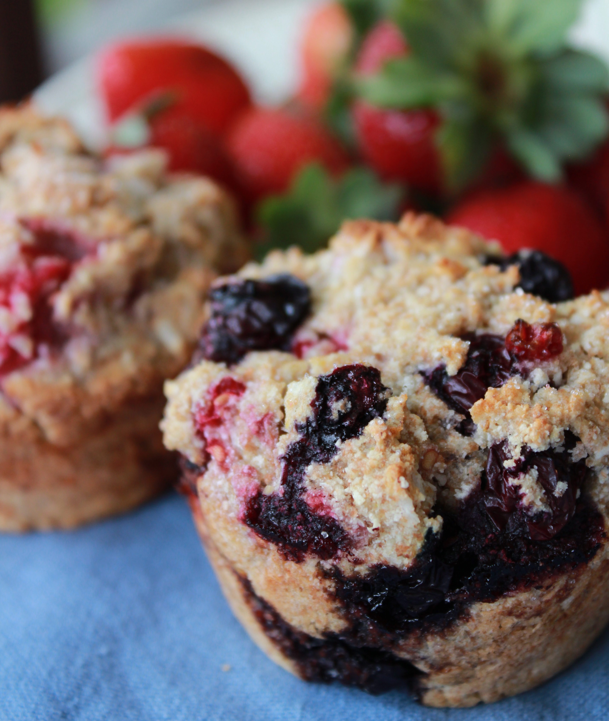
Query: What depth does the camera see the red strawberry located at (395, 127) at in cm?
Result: roughly 24.5 cm
